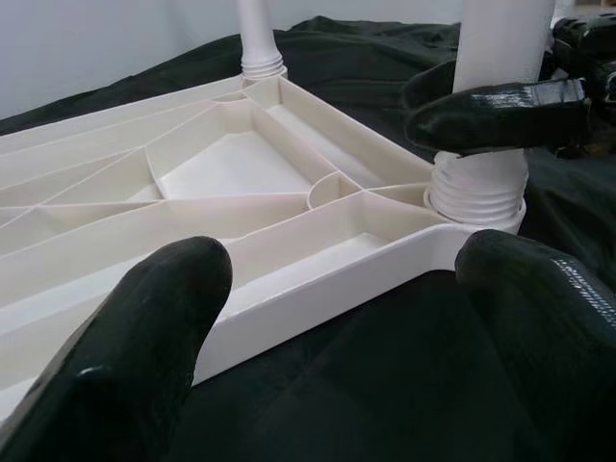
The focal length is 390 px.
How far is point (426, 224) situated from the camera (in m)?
0.21

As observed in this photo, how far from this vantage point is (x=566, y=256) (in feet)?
0.24

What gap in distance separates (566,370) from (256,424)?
128 mm

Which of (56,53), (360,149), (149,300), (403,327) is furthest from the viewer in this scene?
(56,53)

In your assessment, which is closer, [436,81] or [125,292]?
[125,292]

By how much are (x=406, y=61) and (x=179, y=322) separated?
1.589 ft

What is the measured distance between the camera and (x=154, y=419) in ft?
0.21

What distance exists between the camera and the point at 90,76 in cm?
49.0

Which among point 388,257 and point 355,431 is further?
point 388,257

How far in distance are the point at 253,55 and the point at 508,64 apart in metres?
0.29

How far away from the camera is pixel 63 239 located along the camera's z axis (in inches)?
8.38

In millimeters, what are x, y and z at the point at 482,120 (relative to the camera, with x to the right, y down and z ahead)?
(72, -47, 165)

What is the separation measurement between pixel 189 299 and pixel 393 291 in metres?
0.15

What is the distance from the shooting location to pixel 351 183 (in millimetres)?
241

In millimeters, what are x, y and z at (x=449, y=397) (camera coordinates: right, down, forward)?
(56, 67, 158)

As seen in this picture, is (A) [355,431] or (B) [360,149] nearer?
(A) [355,431]

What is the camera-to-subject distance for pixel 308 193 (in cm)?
23.6

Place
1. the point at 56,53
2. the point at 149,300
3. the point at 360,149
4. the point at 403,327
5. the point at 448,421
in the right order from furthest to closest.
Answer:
the point at 56,53
the point at 360,149
the point at 403,327
the point at 448,421
the point at 149,300

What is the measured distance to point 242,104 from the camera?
14.16 inches

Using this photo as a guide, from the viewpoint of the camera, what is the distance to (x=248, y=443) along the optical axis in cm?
15.3

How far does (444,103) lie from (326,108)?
175mm

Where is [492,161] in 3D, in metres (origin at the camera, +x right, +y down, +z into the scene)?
(0.086, -0.033, 0.185)

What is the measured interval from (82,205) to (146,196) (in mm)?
57
